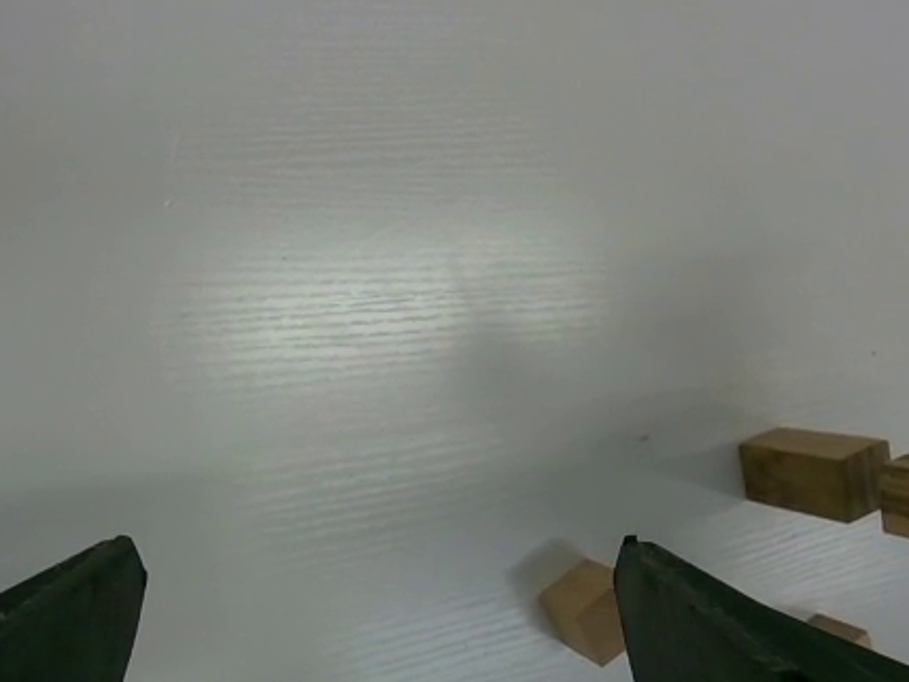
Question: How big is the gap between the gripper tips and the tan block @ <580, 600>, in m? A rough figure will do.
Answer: 0.22

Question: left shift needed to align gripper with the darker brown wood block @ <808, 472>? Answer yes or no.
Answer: No

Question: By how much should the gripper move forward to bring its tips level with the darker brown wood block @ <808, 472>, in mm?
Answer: 147

